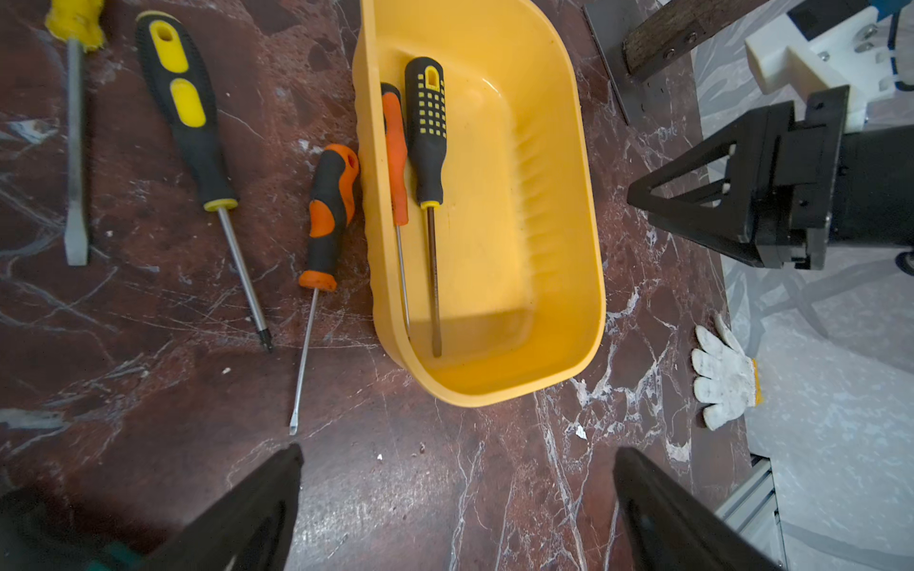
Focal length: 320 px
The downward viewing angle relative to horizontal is 57°.
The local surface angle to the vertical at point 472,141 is 89°.
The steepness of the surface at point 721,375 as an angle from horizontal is 3°.
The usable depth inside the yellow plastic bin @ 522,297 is 6 cm.
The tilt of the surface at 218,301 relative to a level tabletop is 0°.
